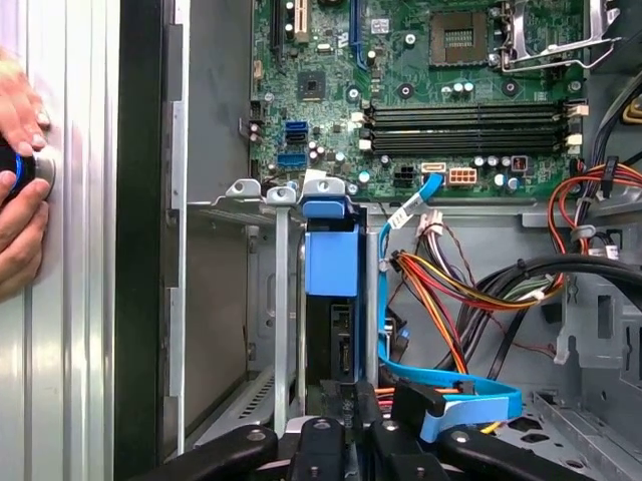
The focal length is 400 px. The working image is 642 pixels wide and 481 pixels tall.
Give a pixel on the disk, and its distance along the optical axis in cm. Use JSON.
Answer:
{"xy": [331, 257], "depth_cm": 16.4}

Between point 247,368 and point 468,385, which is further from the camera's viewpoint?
point 247,368

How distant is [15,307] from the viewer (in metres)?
0.360

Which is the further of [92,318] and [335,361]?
[92,318]

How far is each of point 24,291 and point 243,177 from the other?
239mm

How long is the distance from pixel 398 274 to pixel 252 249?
120mm

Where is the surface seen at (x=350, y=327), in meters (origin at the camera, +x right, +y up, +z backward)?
(0.013, -0.035, -0.168)

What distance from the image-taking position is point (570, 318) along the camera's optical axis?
0.244m

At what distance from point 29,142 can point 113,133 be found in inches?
2.63

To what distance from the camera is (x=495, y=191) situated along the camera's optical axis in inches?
11.45

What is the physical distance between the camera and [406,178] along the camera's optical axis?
0.293 m

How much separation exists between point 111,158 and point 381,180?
0.784ft

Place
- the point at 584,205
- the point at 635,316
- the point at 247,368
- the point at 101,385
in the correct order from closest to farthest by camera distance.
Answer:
the point at 635,316
the point at 584,205
the point at 247,368
the point at 101,385

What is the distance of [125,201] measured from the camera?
159 mm

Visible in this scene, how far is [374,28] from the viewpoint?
30.4 cm

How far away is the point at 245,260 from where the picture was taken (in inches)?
12.50

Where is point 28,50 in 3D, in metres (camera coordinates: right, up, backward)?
(-0.267, 0.178, -0.359)

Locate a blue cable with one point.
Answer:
(449, 381)

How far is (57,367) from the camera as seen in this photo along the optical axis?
355mm
